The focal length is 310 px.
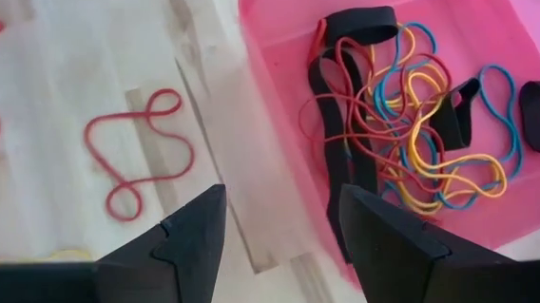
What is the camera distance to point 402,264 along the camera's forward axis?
0.230 ft

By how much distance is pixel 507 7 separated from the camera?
0.895 feet

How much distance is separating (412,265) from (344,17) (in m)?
0.21

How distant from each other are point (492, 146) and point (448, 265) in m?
0.24

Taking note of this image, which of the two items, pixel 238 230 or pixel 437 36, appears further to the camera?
pixel 437 36

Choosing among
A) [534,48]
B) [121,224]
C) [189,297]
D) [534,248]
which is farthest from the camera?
[534,48]

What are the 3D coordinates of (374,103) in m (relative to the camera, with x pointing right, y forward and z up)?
(0.078, 0.233, 0.036)

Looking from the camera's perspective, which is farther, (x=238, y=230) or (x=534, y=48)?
(x=534, y=48)

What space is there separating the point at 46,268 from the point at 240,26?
0.24 m

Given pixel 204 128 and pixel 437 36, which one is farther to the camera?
pixel 437 36

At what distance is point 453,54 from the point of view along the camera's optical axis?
25.8cm

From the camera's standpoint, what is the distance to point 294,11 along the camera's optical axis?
250 mm

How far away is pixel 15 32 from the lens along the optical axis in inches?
8.94

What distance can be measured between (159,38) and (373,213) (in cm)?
21.9

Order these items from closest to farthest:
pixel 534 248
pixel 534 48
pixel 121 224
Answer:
pixel 121 224
pixel 534 248
pixel 534 48

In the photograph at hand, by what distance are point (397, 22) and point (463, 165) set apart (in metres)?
0.13

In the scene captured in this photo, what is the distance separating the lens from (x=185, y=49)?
238 millimetres

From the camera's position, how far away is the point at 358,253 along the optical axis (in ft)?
0.30

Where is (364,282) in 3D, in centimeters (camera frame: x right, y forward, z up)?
(2.7, 8.9, -3.8)

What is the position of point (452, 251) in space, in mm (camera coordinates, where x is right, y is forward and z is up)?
(36, 63, -20)

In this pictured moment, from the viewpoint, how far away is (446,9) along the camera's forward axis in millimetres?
266

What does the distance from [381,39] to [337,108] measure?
72mm

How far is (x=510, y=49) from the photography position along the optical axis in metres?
0.27
